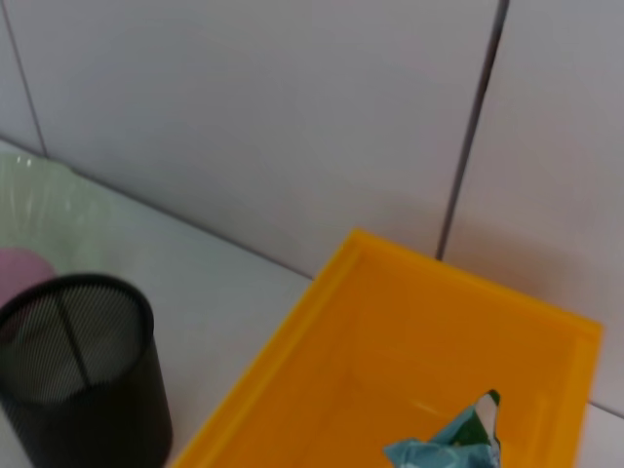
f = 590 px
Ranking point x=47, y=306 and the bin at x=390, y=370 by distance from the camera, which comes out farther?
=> the bin at x=390, y=370
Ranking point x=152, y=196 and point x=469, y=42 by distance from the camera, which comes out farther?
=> point x=152, y=196
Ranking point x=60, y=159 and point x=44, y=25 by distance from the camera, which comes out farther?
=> point x=60, y=159
